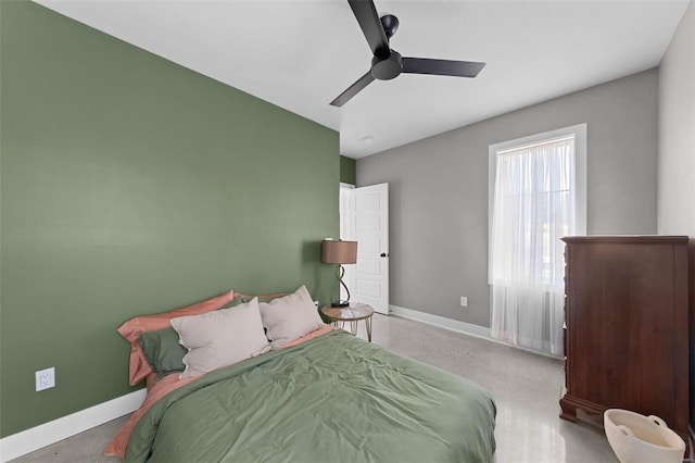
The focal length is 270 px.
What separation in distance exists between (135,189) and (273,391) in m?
1.78

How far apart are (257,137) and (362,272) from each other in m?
2.87

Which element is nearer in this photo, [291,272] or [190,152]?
[190,152]

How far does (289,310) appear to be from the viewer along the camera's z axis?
2.30 metres

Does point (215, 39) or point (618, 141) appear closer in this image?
point (215, 39)

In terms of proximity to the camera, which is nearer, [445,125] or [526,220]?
[526,220]

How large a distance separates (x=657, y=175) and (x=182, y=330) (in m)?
4.01

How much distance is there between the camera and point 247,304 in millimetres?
2113

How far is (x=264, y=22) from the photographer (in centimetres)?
183

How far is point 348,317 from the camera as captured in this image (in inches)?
104

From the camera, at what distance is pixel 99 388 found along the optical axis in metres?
1.91

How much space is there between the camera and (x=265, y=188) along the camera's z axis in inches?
113

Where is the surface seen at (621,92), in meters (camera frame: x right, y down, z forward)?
(2.53, -1.28, 2.51)

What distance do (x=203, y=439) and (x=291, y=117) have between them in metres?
2.94

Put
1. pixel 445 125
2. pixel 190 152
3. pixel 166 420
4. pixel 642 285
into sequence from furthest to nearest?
pixel 445 125
pixel 190 152
pixel 642 285
pixel 166 420

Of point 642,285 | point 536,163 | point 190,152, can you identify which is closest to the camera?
point 642,285

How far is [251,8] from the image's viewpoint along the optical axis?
1713mm

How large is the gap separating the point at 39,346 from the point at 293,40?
262cm

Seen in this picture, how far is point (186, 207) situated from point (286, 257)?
1.12 m

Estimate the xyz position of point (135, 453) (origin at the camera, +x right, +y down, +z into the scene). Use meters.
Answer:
(-1.03, 1.07, 1.31)

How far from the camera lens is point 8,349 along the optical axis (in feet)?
5.25

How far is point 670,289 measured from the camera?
1.67 metres

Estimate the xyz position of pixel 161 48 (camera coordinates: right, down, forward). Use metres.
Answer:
(-1.44, -1.41, 2.09)
